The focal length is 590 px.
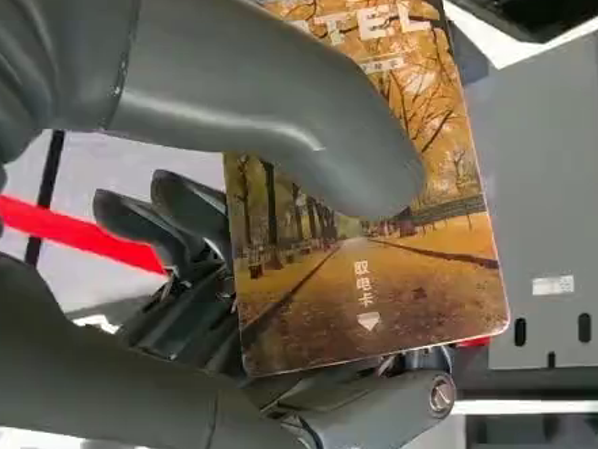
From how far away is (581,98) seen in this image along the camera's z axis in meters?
1.025

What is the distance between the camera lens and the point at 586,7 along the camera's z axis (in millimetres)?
415

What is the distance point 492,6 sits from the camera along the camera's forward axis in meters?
0.399

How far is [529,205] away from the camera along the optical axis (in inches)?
38.67

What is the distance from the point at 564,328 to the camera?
0.838m

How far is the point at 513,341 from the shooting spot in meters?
0.877

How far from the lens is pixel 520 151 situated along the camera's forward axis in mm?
1046

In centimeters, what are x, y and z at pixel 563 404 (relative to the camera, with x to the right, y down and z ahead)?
(37.1, 25.4, 76.4)

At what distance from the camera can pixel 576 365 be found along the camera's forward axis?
31.27 inches

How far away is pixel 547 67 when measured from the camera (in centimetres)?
110.3
